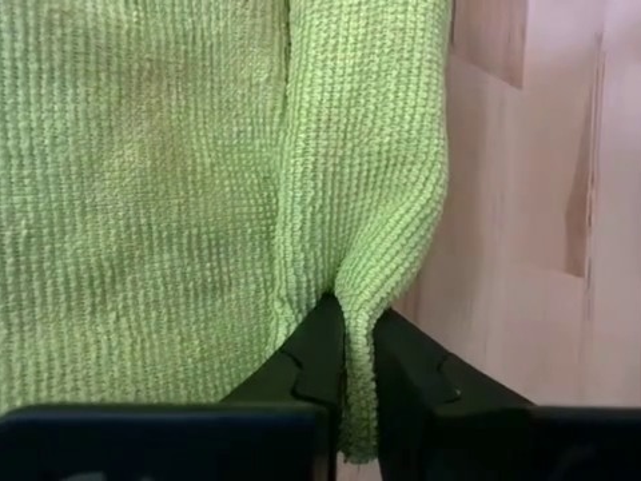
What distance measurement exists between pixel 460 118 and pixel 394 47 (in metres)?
0.04

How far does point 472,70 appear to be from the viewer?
127mm

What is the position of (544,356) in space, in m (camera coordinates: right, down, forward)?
(0.070, 0.036, 0.134)

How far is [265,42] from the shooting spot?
0.347ft

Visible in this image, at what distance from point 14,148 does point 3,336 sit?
0.04 metres

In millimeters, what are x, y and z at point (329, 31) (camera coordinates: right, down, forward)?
(2, -48, 99)

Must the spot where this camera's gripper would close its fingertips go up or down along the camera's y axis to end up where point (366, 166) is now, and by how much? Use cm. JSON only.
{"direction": "up", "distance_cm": 3.7}

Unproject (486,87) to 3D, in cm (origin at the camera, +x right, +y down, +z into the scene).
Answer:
(5.0, -4.6, 13.0)

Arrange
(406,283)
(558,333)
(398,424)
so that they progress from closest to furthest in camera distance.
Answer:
(398,424) < (406,283) < (558,333)

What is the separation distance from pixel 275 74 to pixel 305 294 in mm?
55

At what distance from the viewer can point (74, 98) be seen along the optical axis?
0.09 m

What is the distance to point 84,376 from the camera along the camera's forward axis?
0.09 meters

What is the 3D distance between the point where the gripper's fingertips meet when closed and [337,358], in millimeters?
37

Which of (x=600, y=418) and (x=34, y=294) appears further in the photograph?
(x=34, y=294)

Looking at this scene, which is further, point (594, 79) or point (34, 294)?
point (594, 79)

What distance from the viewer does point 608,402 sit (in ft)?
0.48

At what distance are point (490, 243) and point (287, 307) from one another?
0.07m

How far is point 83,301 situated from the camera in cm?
8.7

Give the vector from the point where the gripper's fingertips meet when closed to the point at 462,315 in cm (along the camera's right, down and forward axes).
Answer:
(3.0, 0.1, 1.1)

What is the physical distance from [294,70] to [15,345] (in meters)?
0.08

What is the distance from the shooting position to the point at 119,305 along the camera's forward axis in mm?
90

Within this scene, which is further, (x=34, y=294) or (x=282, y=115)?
(x=282, y=115)

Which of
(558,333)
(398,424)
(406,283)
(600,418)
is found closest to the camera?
(600,418)

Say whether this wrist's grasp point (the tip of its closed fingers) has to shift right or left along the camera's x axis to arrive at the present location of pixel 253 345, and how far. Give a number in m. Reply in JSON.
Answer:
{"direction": "left", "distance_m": 0.026}

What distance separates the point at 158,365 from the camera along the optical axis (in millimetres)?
93

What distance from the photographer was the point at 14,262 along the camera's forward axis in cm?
8.1
